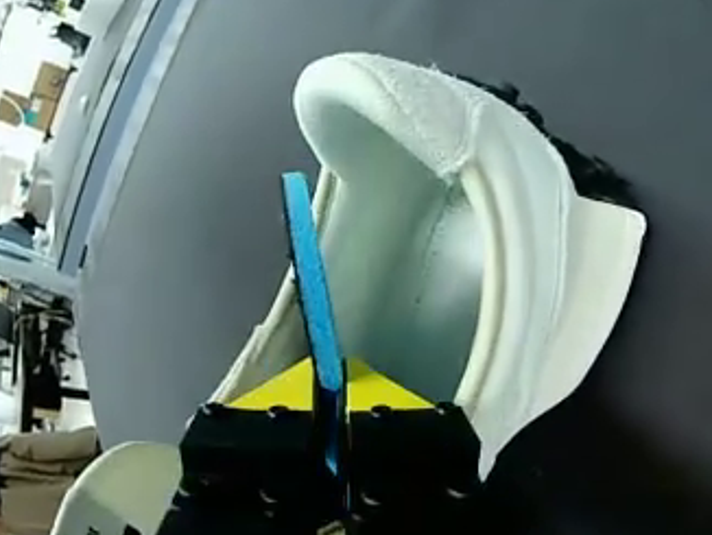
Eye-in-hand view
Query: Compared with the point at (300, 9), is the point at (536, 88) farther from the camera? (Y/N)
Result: N
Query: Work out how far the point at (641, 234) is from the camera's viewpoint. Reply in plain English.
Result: The camera is 14.0cm from the point at (641, 234).
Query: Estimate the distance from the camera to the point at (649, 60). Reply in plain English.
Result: About 14.4cm from the camera.
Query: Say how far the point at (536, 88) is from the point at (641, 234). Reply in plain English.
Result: roughly 8.4cm
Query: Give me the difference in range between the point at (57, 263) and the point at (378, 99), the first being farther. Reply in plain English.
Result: Roughly 93.8cm farther from the camera.
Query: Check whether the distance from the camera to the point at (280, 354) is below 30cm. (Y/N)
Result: Y
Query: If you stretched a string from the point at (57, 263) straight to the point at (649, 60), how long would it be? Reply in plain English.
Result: Best guess: 126.8cm.
